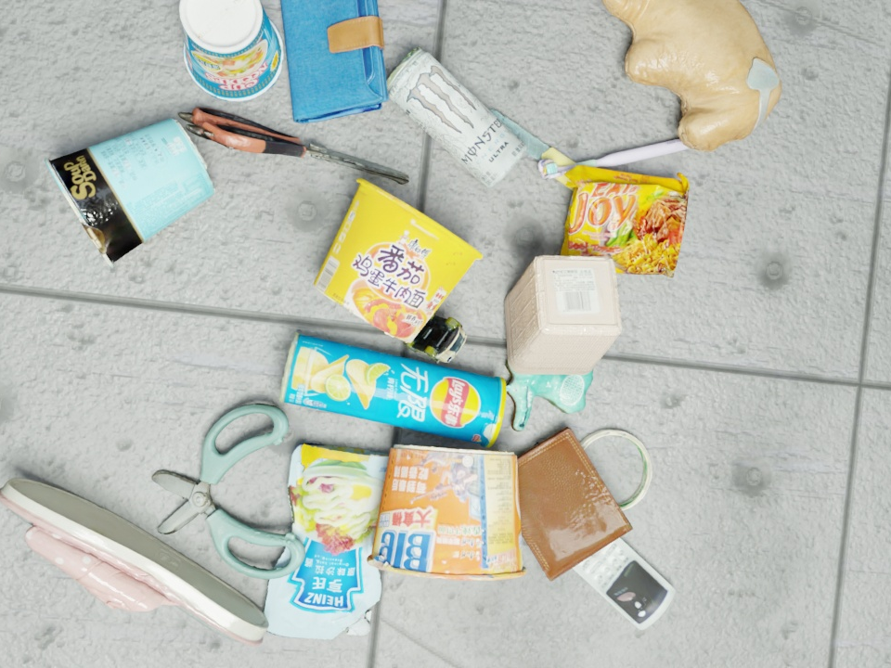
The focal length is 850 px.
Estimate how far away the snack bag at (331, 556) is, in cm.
83.7
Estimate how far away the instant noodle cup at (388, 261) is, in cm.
80.0
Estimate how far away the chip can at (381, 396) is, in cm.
82.6
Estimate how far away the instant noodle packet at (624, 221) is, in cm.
85.8
